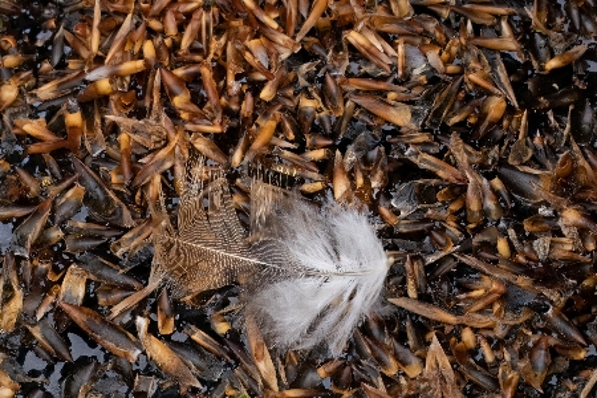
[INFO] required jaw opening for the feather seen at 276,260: 2.8 centimeters
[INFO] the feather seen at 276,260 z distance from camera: 24.1 centimeters
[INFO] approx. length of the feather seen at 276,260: 4.8 centimeters
